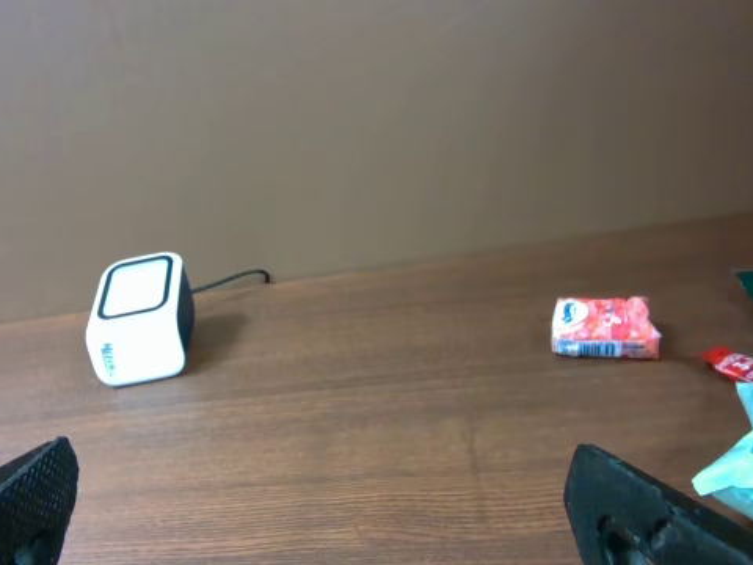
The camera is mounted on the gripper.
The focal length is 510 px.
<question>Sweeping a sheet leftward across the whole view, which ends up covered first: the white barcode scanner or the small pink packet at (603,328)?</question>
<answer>the small pink packet</answer>
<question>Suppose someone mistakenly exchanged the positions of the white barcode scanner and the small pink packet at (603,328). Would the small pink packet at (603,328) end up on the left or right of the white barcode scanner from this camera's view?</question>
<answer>left</answer>
